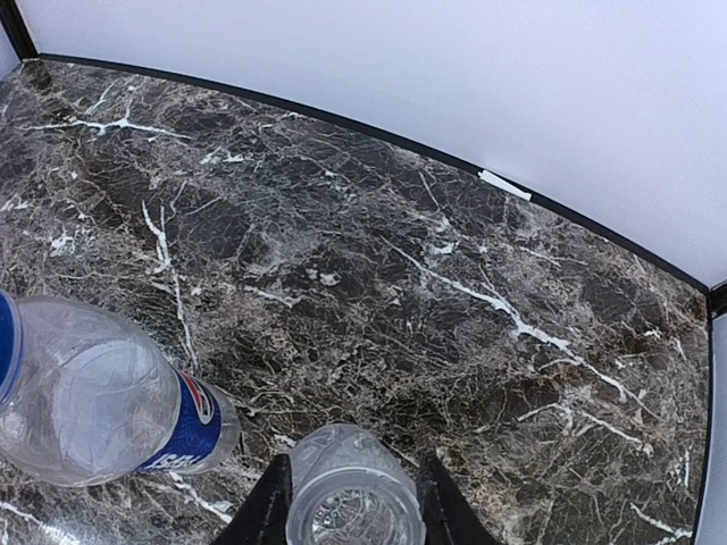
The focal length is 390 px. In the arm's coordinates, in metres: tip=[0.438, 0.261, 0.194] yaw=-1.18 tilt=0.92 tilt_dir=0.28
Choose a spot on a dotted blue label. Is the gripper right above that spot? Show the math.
Dotted blue label: pixel (195, 436)
Going straight down, the gripper lands at: (320, 462)
Gap right in the picture ≈ -0.062 m
Gap up in the picture ≈ 0.009 m
Picture right, in the arm's axes = (cos(yaw), sin(yaw)) = (cos(-1.18), sin(-1.18)) = (0.381, -0.925)
Picture up, in the arm's axes = (-sin(yaw), cos(yaw)) = (0.925, 0.381)
Move = gap right * picture right + gap up * picture up = -0.062 * (0.381, -0.925) + 0.009 * (0.925, 0.381) = (-0.015, 0.061) m
New position = tip + move = (0.438, 0.261) + (-0.015, 0.061) = (0.423, 0.322) m
Length of the move = sqrt((-0.015)^2 + 0.061^2) = 0.063 m
Lined up (within 0.02 m)? 0.063 >= 0.02, so no
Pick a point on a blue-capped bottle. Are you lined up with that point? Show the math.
Blue-capped bottle: pixel (97, 409)
Going straight down, the gripper lands at: (320, 462)
Gap right in the picture ≈ -0.071 m
Gap up in the picture ≈ 0.010 m
Picture right, in the arm's axes = (cos(yaw), sin(yaw)) = (cos(-1.18), sin(-1.18)) = (0.381, -0.925)
Picture up, in the arm's axes = (-sin(yaw), cos(yaw)) = (0.925, 0.381)
Move = gap right * picture right + gap up * picture up = -0.071 * (0.381, -0.925) + 0.010 * (0.925, 0.381) = (-0.018, 0.069) m
New position = tip + move = (0.438, 0.261) + (-0.018, 0.069) = (0.420, 0.330) m
Length of the move = sqrt((-0.018)^2 + 0.069^2) = 0.071 m
Lined up (within 0.02 m)? 0.071 >= 0.02, so no
